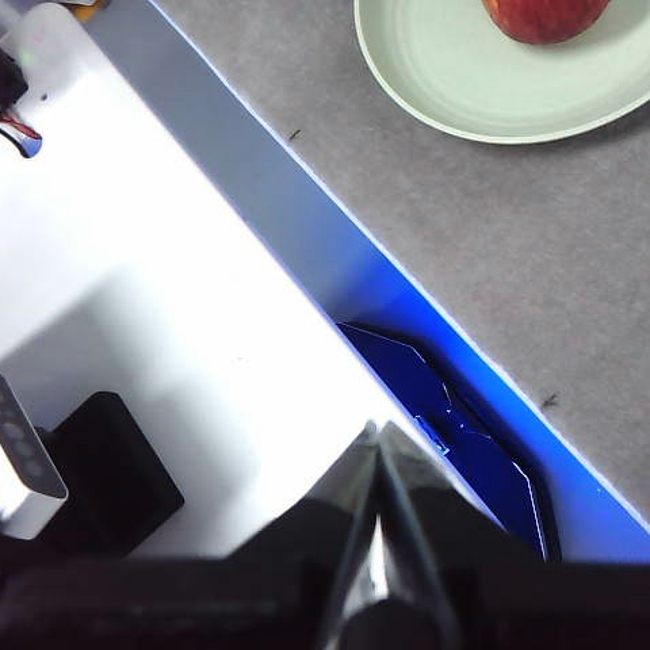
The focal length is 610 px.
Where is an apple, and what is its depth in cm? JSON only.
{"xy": [530, 20], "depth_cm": 30.7}
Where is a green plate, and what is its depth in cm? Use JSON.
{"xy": [485, 87], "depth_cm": 34.5}
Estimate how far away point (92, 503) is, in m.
0.342
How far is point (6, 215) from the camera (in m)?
0.423
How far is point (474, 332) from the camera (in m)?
0.322
